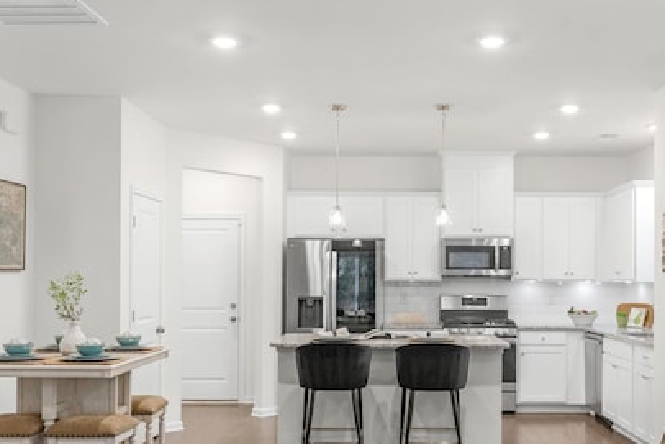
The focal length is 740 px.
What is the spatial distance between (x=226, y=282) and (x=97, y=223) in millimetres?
2613

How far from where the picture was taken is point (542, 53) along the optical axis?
4471 mm

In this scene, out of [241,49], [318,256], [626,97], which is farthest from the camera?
[318,256]

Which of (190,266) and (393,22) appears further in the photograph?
(190,266)

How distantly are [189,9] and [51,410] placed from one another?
2.21 meters

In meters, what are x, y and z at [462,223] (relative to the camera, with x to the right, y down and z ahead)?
(1.34, 0.02, 7.58)

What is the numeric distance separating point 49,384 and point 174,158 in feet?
10.6

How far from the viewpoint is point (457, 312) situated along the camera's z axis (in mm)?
7749

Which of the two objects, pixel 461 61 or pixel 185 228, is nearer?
pixel 461 61

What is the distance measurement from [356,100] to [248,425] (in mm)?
3140

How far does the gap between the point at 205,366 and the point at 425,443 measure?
135 inches

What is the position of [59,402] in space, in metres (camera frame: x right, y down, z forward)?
(-1.55, 1.03, 4.26)

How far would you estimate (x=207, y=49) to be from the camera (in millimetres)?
4581

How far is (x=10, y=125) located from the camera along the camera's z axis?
5.35 metres

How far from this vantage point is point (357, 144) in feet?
24.7

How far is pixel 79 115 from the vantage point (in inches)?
227

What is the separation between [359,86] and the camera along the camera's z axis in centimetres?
532

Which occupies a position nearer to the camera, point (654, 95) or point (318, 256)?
point (654, 95)

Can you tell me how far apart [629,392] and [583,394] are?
128cm

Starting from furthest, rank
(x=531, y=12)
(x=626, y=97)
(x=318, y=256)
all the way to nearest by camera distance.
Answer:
(x=318, y=256) → (x=626, y=97) → (x=531, y=12)

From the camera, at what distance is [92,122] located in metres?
5.74

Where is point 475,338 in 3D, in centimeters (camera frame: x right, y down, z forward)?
(111, 90, 566)

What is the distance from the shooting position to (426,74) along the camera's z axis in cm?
498
